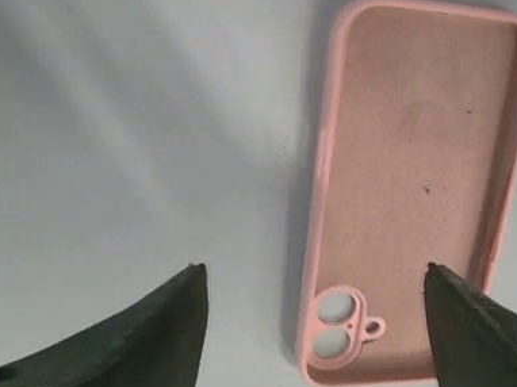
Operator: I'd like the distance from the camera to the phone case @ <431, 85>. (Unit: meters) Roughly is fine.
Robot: 0.18
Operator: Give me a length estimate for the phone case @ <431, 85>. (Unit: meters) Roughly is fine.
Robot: 0.15
